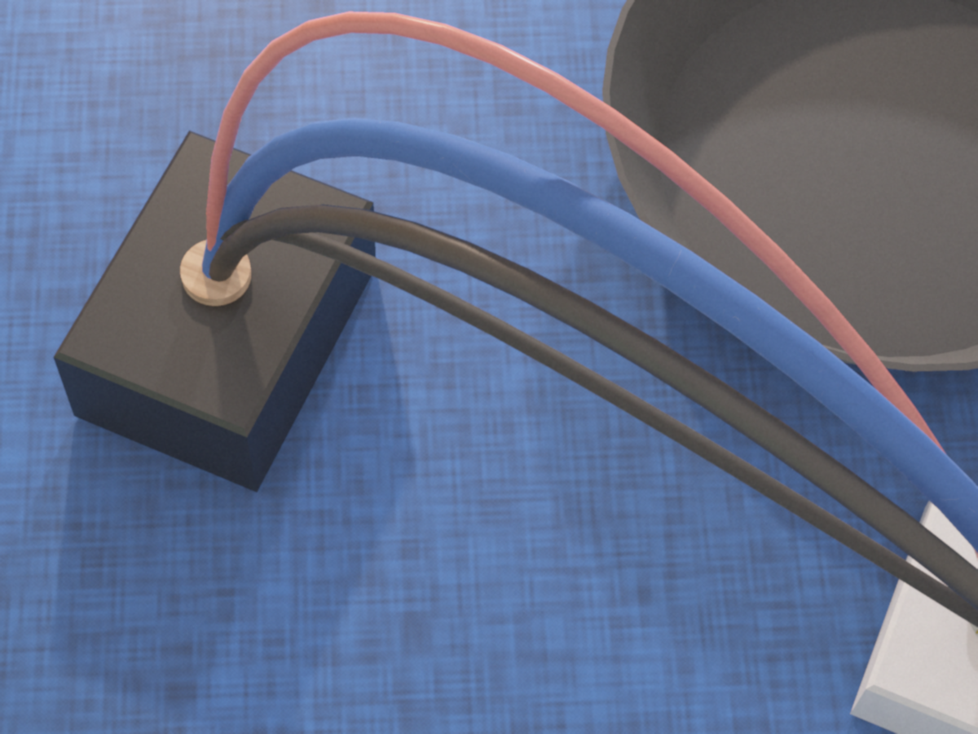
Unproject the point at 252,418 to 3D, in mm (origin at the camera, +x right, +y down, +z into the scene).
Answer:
(-86, 19, 748)

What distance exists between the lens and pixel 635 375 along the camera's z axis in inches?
32.34

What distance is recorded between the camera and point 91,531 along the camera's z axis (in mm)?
785

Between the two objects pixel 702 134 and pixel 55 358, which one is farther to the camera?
pixel 702 134

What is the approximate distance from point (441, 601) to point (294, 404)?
0.096 m

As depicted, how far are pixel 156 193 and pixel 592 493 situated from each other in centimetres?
20.4

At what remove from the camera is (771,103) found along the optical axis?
0.877 meters

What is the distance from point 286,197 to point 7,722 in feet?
0.728

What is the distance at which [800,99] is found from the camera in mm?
879

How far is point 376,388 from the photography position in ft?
2.676

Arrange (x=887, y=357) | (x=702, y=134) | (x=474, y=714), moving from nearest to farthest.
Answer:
(x=474, y=714) < (x=887, y=357) < (x=702, y=134)

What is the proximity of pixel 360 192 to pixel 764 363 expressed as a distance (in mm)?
182

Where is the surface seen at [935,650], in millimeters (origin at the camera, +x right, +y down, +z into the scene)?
(160, 102, 738)

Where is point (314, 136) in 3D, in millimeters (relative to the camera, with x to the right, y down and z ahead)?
(-57, -75, 672)

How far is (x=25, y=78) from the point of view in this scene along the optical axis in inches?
34.53

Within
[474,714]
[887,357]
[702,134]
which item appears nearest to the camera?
[474,714]

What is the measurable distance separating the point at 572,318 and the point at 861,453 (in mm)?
259

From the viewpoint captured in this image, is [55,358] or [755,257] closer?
[55,358]

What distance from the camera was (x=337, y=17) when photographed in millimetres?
628

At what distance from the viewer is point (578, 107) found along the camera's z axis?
1.949 feet

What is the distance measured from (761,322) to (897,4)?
0.387 m

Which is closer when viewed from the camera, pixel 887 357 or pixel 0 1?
pixel 887 357

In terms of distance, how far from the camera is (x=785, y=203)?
0.855m
